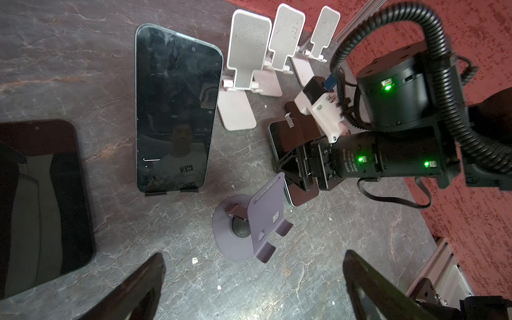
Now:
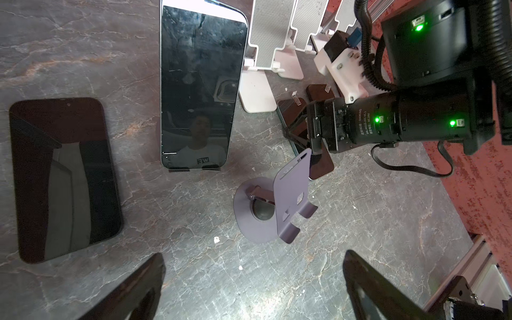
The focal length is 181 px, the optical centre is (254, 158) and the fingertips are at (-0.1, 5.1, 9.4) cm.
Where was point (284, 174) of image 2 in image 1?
[259, 197]
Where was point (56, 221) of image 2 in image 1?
[19, 254]
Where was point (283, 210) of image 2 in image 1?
[258, 231]
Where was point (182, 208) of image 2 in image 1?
[159, 230]
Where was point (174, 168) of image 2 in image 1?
[150, 191]
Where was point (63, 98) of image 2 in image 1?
[30, 121]
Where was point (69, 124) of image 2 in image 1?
[37, 149]
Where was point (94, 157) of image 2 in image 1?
[64, 183]
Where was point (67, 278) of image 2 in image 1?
[31, 314]
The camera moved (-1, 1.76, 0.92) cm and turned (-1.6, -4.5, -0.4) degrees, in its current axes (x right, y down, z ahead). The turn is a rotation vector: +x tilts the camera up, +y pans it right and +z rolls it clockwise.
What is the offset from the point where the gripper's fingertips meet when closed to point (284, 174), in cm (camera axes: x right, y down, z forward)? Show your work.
Same point in image 1: (259, 197)
Lens distortion: small, but non-square pixels can throw off triangulation
Depth ≈ 15.9 cm
Right of the camera = (x - centre x) * depth / focal length = (284 - 254) * 15.9 / 181 = 2.6 cm
Down from the camera = (y - centre y) * depth / focal length = (174 - 158) * 15.9 / 181 = 1.4 cm
Offset = (right, down, depth) - fingertips = (2.6, 1.4, 15.9) - (-0.1, 5.1, 9.4) = (2.7, -3.7, 6.5) cm
Is that point where the fingertips would close? no
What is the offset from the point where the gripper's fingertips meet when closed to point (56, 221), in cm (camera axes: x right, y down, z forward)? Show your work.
Same point in image 1: (19, 254)
Lens distortion: small, but non-square pixels can throw off triangulation
Depth ≈ 16.3 cm
Right of the camera ≈ -18.0 cm
Down from the camera ≈ 5.3 cm
Offset = (right, down, depth) - fingertips = (-18.0, 5.3, 16.3) - (-0.1, 5.1, 9.4) = (-17.9, 0.2, 6.9) cm
Is that point where the fingertips would close? no
